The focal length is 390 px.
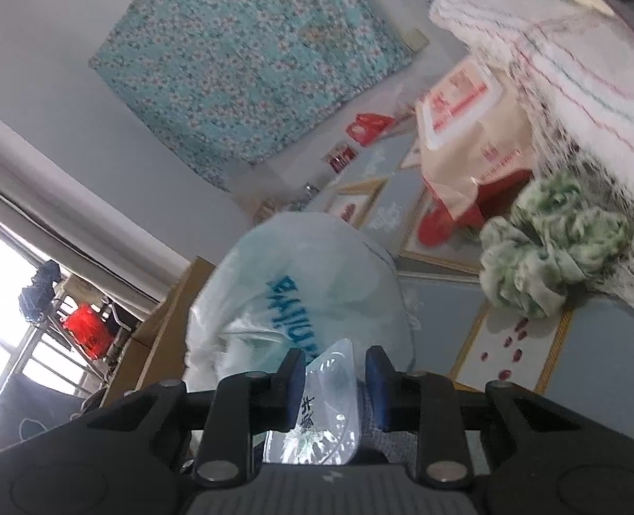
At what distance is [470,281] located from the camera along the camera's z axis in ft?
0.80

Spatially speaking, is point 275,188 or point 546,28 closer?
point 546,28

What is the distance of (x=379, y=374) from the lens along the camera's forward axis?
4.23 inches

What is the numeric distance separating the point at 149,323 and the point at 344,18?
147.4cm

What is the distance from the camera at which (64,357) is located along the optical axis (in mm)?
2252

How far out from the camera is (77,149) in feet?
4.90

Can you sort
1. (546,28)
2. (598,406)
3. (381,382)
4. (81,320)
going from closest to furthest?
(381,382)
(598,406)
(546,28)
(81,320)

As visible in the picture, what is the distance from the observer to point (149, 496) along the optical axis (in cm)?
5.0

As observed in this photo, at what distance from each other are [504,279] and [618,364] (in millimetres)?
75

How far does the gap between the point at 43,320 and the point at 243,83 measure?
191.2cm

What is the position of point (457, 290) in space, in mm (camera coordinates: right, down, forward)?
(95, 22, 251)

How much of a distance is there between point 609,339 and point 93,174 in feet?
5.99

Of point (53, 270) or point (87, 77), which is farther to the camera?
point (53, 270)

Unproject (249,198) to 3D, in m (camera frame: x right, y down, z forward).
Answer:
(-0.368, -0.321, 2.081)

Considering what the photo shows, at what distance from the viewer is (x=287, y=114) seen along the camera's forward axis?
176.9 centimetres

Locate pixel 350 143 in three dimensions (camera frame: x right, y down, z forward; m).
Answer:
(0.160, -0.557, 1.844)

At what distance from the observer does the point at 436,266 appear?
0.29 metres

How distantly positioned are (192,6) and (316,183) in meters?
1.11

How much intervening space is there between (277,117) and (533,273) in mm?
1775

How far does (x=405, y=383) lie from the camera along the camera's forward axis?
9.7cm

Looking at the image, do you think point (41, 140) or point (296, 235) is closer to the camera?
point (296, 235)

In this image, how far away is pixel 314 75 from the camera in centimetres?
163.4

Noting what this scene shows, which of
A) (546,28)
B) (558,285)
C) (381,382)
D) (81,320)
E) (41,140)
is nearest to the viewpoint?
(381,382)
